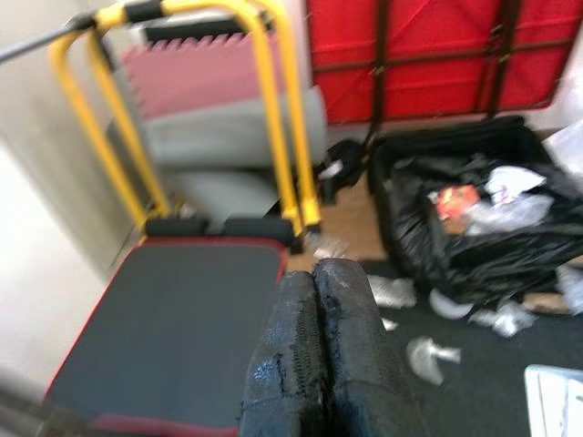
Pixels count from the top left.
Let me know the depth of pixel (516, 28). Maybe 1182 mm.
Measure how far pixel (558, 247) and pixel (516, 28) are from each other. 730 mm or so.
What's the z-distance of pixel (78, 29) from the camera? Somewhere near 746 mm.
